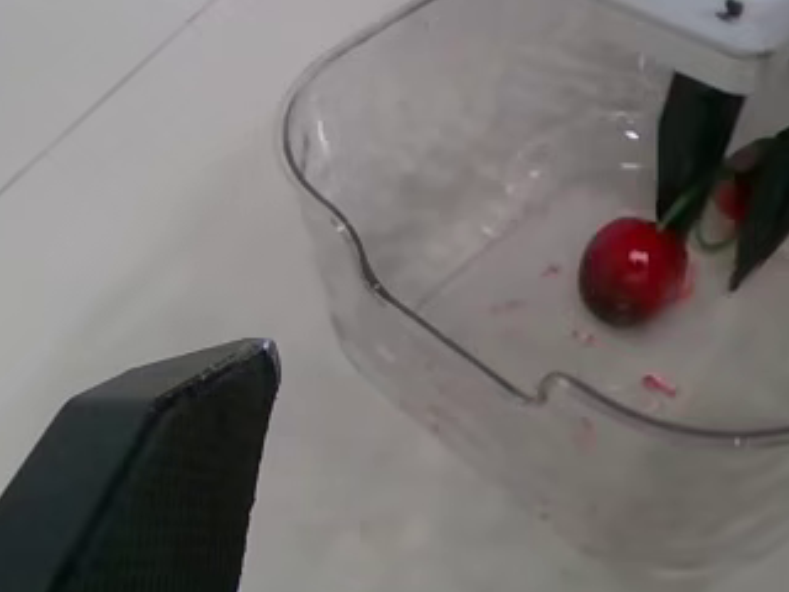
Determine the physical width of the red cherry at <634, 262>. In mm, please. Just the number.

30

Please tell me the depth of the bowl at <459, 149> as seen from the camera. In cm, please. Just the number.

31.3

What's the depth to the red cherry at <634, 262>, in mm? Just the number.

274

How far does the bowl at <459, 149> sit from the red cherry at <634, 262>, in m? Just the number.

0.076

